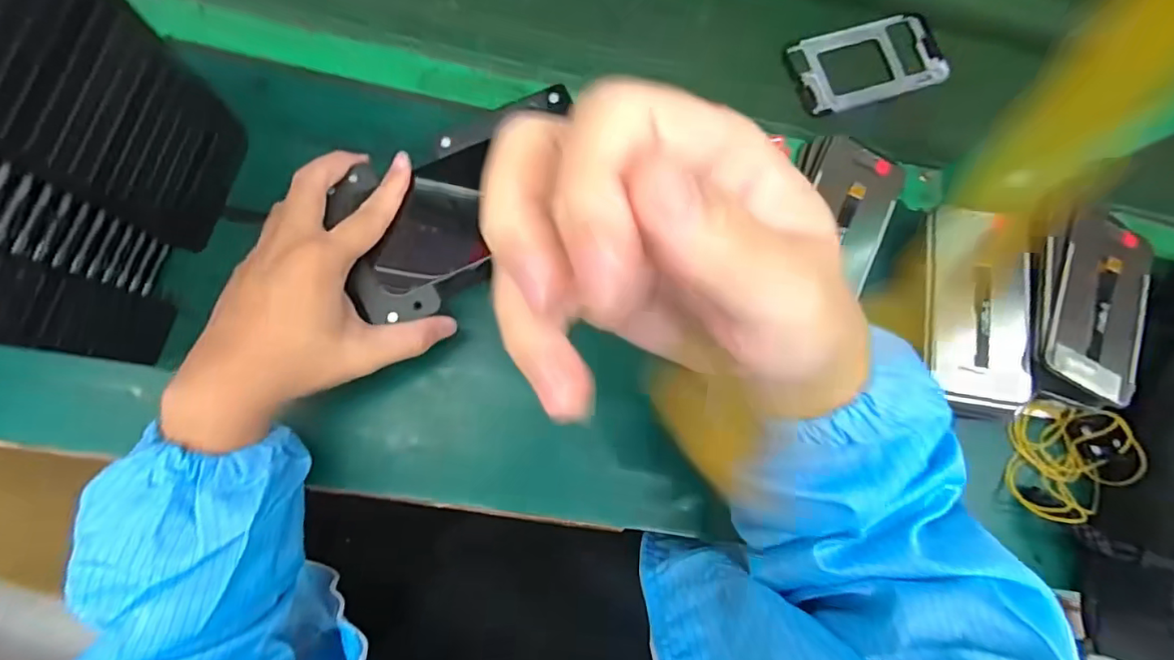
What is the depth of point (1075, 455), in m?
0.411
